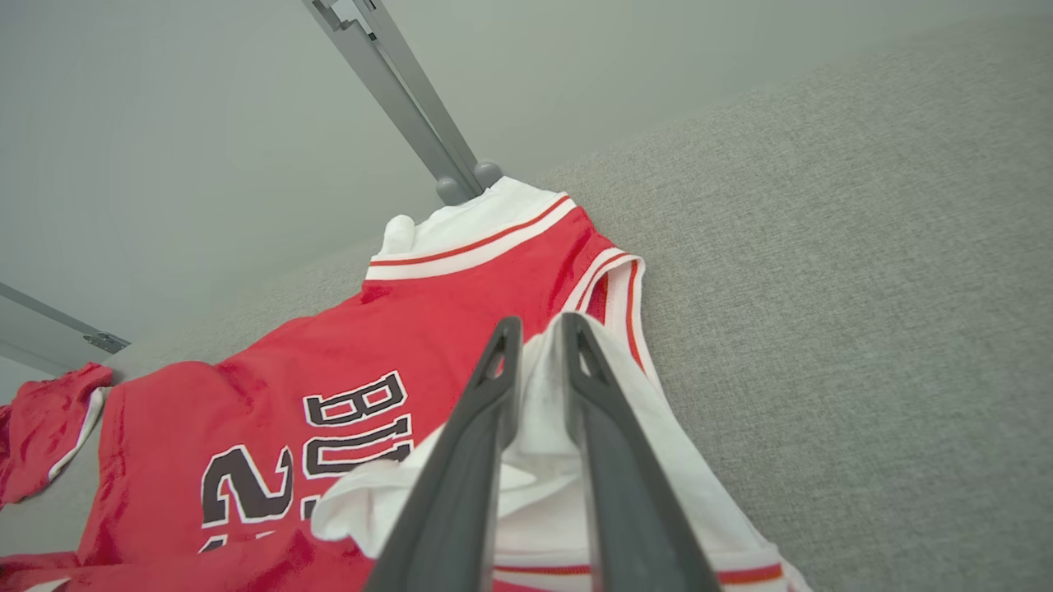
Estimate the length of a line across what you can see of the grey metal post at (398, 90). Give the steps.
Physical size ≈ 7.6 cm
Endpoints: (379, 105), (424, 73)
Size in pixels = √((424 - 379)² + (105 - 73)²) = 55 px
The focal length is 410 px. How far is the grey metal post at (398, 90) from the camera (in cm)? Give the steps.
Distance = focal length × physical size / size in pixels = 410 × 7.6 / 55 = 56.7 cm
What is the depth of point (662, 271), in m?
0.214
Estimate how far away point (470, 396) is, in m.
0.077
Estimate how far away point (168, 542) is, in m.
0.230
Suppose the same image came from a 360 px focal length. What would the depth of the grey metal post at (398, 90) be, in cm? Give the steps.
Distance = focal length × physical size / size in pixels = 360 × 7.6 / 55 = 49.7 cm
